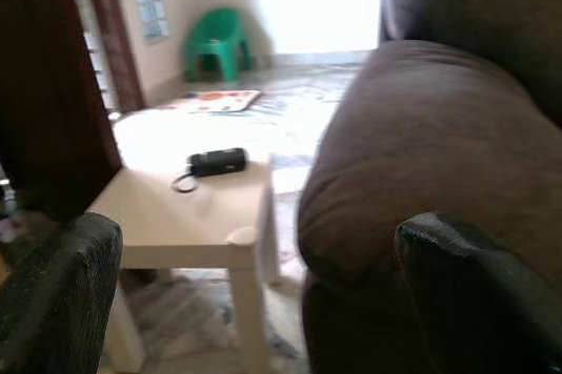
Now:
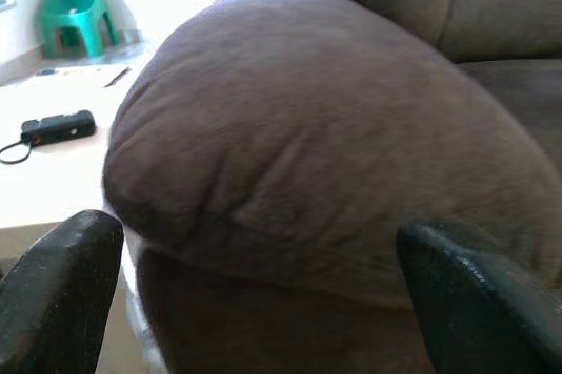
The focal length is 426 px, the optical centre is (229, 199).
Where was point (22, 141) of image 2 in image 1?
[192, 173]
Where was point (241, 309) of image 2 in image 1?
[379, 337]
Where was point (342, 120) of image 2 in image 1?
[472, 223]
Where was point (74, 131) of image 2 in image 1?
[231, 167]
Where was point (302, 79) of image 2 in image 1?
[445, 191]
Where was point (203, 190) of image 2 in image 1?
[371, 259]
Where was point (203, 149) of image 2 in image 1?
[374, 234]
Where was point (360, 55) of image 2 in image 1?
[490, 170]
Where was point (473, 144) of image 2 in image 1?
out of view
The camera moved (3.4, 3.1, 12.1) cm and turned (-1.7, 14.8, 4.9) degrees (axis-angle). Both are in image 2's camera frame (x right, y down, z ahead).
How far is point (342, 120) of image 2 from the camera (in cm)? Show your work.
Same point in image 1: (472, 223)
Lens distortion: small
Corrected for the turn = (472, 223) rotated by (1.7, -14.8, -4.9) degrees = (343, 194)
Shift in y = 194 - 120 = 74 px
Pixels from centre = 194 - 199 = -5 px
Depth = (focal length · move down - pixels from centre · move ahead) / shift = (426 · 3.1 - (-5) · 12.1) / 74 = (1320.6 - (-60.5)) / 74 = 1381.1 / 74 = 18.7 cm
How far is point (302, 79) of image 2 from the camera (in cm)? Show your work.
Same point in image 1: (445, 191)
Lens distortion: small
Corrected for the turn = (445, 191) rotated by (1.7, -14.8, -4.9) degrees = (319, 167)
Shift in y = 167 - 79 = 88 px
Pixels from centre = 167 - 199 = -32 px
Depth = (focal length · move down - pixels from centre · move ahead) / shift = (426 · 3.1 - (-32) · 12.1) / 88 = (1320.6 - (-387.2)) / 88 = 1707.8 / 88 = 19.4 cm
